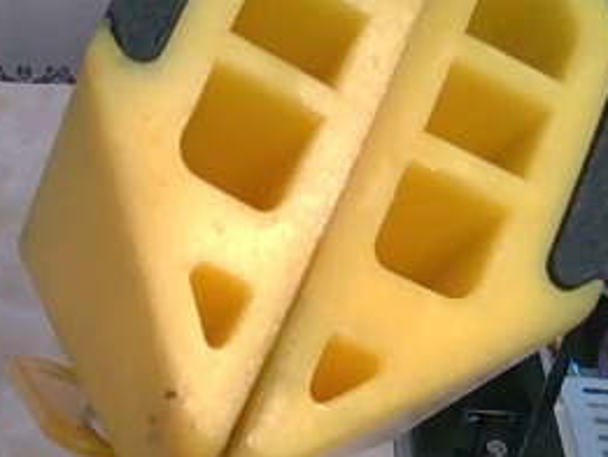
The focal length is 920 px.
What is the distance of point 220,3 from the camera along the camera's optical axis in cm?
8.4

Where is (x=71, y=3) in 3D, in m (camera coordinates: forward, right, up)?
(0.746, -0.192, 0.186)

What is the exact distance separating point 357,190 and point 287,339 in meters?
0.015

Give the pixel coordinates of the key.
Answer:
(61, 406)

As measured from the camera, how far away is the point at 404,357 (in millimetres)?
82

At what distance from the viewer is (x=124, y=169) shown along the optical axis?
0.254ft

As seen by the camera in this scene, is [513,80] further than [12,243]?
No

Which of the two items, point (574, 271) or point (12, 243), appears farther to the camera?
point (12, 243)

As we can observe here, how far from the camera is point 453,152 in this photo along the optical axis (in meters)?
0.088

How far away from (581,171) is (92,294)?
48mm

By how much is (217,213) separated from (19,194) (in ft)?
1.821

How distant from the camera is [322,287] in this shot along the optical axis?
0.082m

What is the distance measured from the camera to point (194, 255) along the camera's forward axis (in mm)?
78

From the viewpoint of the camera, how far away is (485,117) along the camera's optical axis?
94 millimetres

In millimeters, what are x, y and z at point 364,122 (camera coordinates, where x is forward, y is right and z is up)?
(86, 5, 10)

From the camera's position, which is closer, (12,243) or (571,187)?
(571,187)

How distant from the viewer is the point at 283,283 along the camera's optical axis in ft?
0.263

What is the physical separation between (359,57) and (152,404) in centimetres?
3.7
